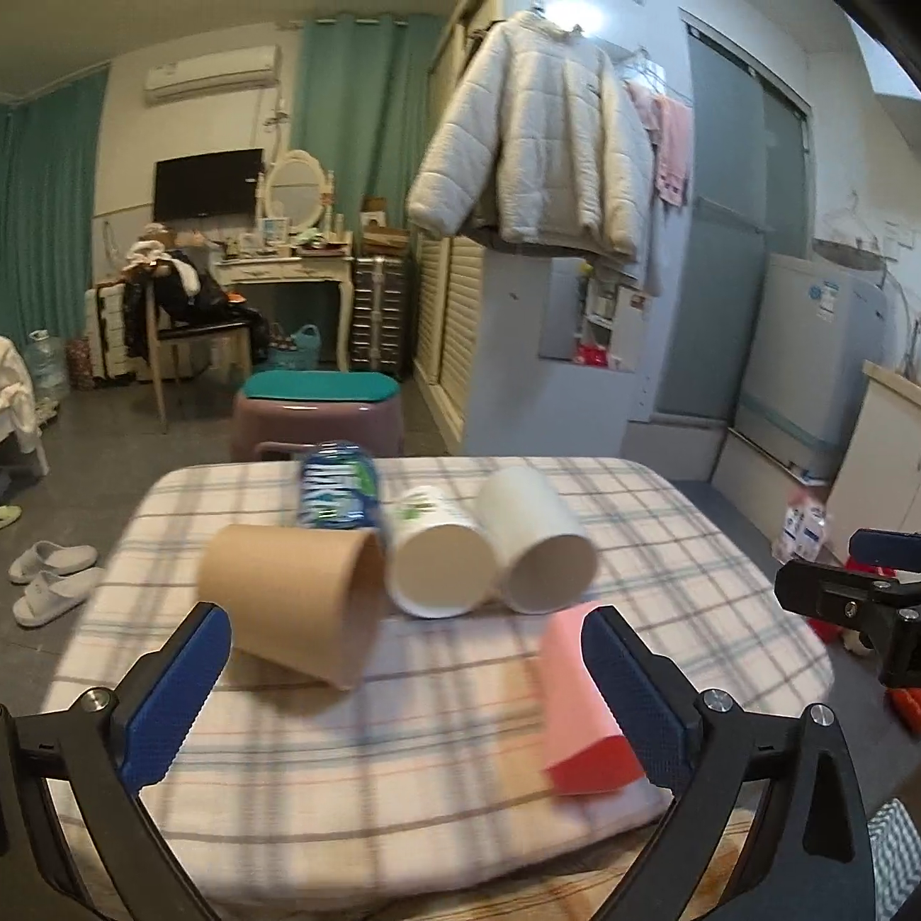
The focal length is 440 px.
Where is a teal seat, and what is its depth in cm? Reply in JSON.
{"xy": [318, 411], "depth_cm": 75.1}
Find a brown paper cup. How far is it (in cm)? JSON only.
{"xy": [297, 609], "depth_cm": 19.1}
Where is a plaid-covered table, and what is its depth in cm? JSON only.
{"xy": [690, 538], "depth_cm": 36.7}
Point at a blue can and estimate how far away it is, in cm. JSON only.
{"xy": [336, 492], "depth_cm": 28.5}
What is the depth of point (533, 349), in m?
1.239
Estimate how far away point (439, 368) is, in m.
2.023
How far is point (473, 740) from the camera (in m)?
0.200
